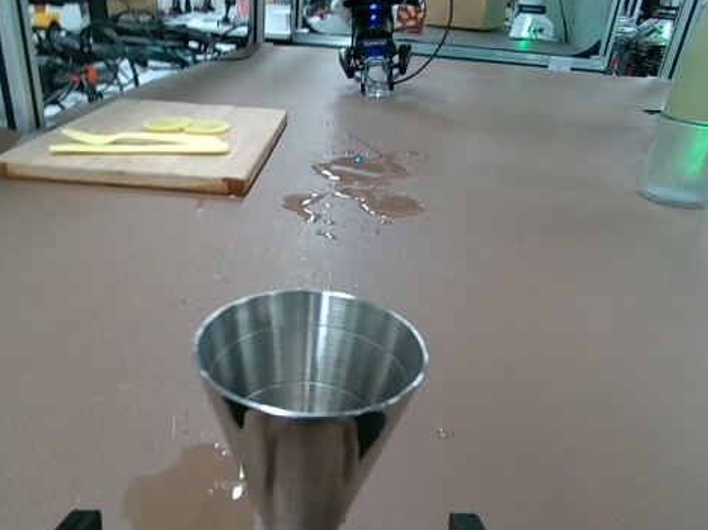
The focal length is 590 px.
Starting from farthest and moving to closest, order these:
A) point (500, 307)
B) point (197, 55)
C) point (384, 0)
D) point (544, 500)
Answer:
1. point (197, 55)
2. point (384, 0)
3. point (500, 307)
4. point (544, 500)

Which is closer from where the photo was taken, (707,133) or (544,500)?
(544,500)

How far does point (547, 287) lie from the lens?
1.394 feet

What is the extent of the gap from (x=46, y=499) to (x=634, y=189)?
2.161 ft

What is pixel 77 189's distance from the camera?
520mm

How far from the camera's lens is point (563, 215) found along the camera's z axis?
575 mm

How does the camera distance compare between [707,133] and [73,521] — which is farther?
[707,133]

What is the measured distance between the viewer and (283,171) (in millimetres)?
621

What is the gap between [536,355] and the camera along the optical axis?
0.341 metres

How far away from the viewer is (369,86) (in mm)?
1089

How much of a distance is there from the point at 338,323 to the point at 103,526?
0.451 ft

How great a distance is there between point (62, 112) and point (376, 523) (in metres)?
0.747

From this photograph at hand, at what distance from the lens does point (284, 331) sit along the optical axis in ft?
0.456

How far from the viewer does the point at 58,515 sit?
0.675ft

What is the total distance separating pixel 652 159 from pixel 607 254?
0.713 ft

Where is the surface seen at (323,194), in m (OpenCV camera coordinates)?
(-0.030, -0.067, 0.566)

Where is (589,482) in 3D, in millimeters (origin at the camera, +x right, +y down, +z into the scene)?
(101, 94, 252)

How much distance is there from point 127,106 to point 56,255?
44.3 centimetres

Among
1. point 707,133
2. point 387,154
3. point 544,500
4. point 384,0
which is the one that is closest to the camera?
point 544,500

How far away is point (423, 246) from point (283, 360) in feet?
1.119

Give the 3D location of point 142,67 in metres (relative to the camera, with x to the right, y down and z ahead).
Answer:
(-0.446, -0.416, 1.228)

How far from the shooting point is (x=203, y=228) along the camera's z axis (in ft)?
1.529

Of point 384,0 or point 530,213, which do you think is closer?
point 530,213
